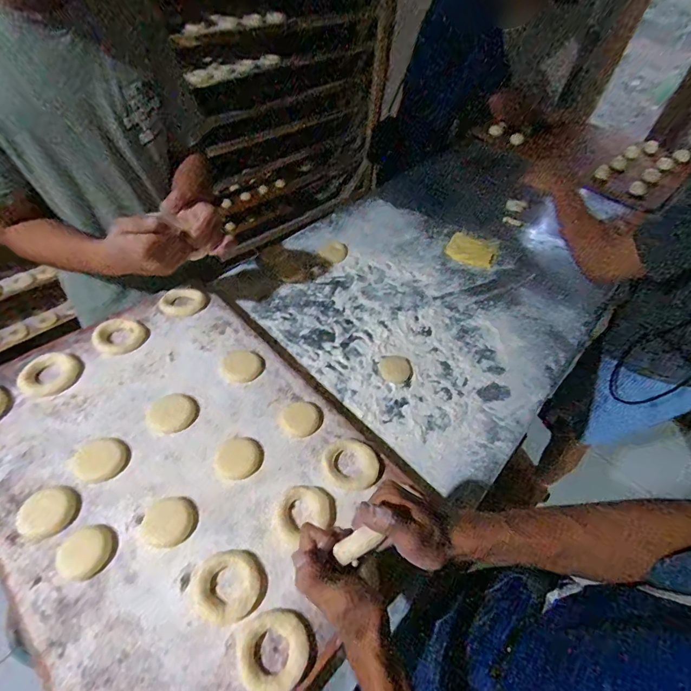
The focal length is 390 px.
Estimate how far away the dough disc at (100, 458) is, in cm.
50.2
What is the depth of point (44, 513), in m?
0.45
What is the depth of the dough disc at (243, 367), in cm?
61.2
